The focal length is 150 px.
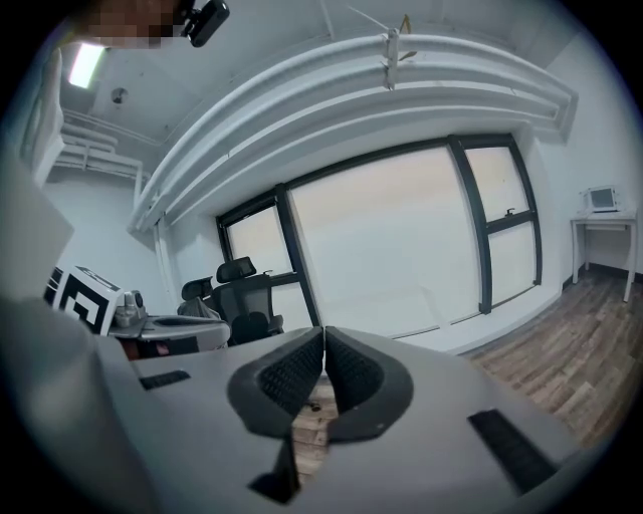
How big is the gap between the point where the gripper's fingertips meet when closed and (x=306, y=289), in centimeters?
132.9

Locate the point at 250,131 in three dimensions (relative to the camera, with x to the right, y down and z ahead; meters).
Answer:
(-0.501, -0.849, 0.817)

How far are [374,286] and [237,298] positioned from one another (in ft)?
3.912

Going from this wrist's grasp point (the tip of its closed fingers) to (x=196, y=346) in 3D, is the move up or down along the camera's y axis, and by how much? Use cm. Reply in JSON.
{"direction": "down", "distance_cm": 4.7}

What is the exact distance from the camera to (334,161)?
3.967 ft

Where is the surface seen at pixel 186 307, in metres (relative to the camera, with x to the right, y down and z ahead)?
(-1.127, 0.448, 0.955)

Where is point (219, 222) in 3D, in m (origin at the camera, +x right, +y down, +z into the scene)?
(-1.272, -0.383, 1.627)

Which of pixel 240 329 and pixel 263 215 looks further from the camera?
pixel 263 215

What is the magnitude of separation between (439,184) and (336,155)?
960 mm

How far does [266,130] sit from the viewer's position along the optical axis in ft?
2.946

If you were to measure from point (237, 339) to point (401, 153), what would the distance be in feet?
7.044

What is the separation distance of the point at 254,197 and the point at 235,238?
550 mm

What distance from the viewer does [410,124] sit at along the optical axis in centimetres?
81.8

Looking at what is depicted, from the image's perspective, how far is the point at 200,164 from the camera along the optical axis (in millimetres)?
911

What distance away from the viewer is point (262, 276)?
120.7cm

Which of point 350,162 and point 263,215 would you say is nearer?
point 350,162

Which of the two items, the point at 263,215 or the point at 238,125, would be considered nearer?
the point at 238,125

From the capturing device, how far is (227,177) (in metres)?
1.225

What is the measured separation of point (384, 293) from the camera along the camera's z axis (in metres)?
1.313

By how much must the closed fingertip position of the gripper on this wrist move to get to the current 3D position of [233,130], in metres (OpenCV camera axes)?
(-0.601, -0.893, 0.659)

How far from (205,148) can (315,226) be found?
3.747 feet

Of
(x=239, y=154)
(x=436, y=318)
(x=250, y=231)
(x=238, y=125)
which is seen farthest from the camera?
(x=250, y=231)

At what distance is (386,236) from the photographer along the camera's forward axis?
49.84 inches

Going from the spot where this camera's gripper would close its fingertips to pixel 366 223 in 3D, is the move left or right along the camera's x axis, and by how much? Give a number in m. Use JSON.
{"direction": "right", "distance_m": 0.388}

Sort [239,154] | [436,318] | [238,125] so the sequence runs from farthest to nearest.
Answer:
[436,318] > [239,154] > [238,125]

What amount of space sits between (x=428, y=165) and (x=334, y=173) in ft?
2.906

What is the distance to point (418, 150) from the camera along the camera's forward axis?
109.4 cm
